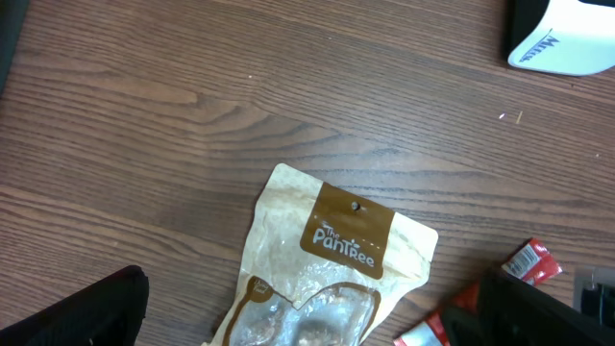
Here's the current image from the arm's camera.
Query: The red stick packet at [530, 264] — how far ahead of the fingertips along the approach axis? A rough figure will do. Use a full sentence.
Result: In the pointing direction, the distance still to close between the jaws and the red stick packet at [530, 264] is 14 centimeters.
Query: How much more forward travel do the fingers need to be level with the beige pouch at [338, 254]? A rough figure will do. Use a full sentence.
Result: For the fingertips to be even with the beige pouch at [338, 254], the arm must advance 12 centimeters.
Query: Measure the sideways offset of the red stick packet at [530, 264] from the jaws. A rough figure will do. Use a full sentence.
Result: To line the gripper up with the red stick packet at [530, 264], it needs to move 20 centimeters to the right.
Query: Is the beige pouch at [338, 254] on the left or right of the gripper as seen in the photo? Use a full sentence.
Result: The side of the gripper that the beige pouch at [338, 254] is on is the right.
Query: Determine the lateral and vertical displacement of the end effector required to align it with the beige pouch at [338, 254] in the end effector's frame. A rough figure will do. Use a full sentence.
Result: The gripper should go 2 centimeters to the right and 9 centimeters down.
